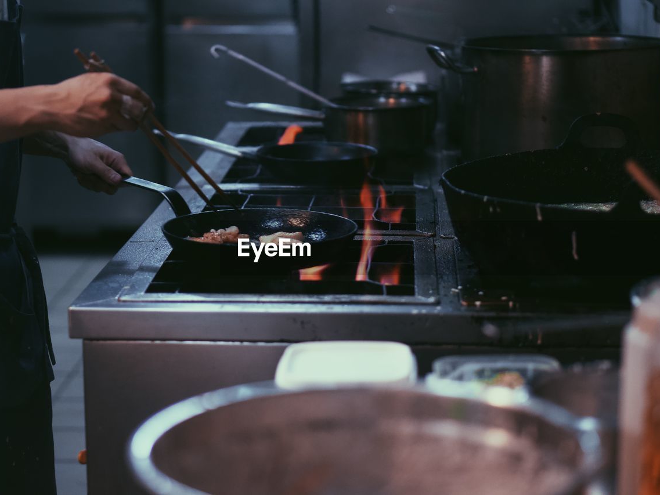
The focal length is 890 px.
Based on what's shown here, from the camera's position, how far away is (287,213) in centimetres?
166

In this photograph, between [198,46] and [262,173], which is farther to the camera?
[198,46]

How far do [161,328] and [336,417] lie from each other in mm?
589

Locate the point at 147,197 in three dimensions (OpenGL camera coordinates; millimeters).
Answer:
(-913, 249, -4462)

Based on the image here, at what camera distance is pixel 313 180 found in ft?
6.75

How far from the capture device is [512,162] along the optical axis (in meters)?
1.55

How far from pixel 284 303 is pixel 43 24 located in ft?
11.3

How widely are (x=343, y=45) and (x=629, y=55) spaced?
188cm

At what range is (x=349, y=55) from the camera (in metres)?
3.51

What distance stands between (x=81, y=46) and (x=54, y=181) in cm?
67

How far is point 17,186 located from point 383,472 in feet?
3.92

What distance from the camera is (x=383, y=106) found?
2.48 metres

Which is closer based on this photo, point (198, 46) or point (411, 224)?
point (411, 224)

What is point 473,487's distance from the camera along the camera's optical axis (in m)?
0.70

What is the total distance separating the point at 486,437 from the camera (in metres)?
0.72

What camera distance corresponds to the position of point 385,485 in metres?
0.72

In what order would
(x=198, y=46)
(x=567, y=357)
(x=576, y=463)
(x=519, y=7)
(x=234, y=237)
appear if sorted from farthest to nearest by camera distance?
1. (x=198, y=46)
2. (x=519, y=7)
3. (x=234, y=237)
4. (x=567, y=357)
5. (x=576, y=463)

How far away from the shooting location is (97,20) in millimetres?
4287

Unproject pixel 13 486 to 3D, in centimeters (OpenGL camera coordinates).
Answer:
(-59, -45, -167)

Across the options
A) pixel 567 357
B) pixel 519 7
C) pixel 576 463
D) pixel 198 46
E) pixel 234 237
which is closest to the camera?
pixel 576 463

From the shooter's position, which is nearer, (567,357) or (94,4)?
(567,357)

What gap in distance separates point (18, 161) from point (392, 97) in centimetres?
121

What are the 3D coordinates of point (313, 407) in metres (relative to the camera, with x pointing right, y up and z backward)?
(-0.01, -0.14, -0.75)
